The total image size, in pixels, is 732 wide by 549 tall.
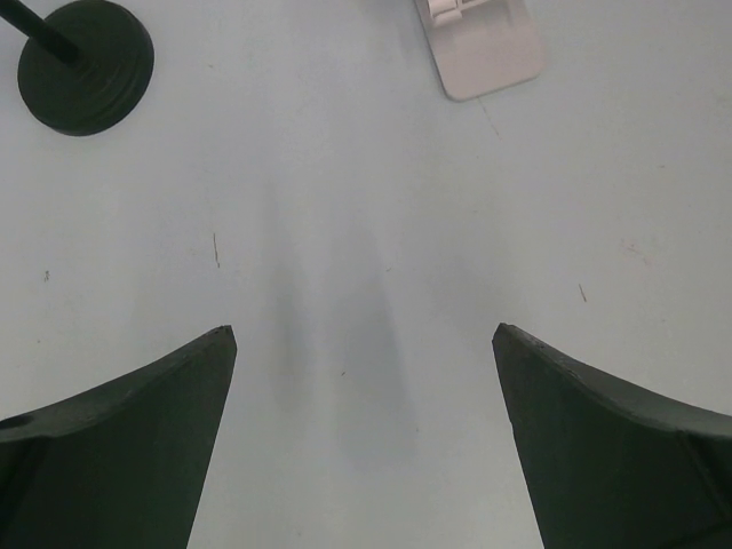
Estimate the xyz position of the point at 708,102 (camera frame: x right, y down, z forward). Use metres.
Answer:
(0.204, -0.106, 0.267)

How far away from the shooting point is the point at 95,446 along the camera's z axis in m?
0.077

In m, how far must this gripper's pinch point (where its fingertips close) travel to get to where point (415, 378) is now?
0.130

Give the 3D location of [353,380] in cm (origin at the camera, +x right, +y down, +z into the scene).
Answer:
(-1.0, 6.3, 27.5)

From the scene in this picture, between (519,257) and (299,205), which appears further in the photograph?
(299,205)

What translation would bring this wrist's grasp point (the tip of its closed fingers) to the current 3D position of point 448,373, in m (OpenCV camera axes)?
(0.049, 0.039, 0.117)

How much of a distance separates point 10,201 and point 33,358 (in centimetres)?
12.7

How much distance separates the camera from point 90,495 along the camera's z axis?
0.076m

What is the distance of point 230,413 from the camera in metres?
0.285

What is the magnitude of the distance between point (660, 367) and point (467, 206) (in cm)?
14.3

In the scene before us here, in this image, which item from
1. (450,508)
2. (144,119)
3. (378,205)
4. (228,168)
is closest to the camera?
(450,508)

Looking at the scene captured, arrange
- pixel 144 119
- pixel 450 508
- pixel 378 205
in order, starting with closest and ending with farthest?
pixel 450 508 < pixel 378 205 < pixel 144 119

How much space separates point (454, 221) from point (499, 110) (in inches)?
3.14

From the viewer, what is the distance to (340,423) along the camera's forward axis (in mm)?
272

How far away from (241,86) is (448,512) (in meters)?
0.317

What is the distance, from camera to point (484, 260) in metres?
0.274

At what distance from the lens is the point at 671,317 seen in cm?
25.0

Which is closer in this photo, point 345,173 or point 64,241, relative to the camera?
point 345,173

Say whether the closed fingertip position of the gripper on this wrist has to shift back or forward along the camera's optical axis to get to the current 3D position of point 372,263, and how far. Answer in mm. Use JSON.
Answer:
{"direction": "forward", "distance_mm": 136}

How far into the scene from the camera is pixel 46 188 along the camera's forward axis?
342 millimetres

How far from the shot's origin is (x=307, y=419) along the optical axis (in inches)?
10.86

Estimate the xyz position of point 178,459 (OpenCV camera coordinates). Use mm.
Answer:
(-47, 44, 108)

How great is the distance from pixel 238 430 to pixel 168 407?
19.4 centimetres

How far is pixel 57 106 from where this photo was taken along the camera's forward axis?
0.335 meters

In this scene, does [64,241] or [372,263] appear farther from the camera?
[64,241]

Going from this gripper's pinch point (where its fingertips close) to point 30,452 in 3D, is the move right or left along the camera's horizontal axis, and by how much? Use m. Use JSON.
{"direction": "left", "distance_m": 0.047}

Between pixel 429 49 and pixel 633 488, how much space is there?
0.302 m
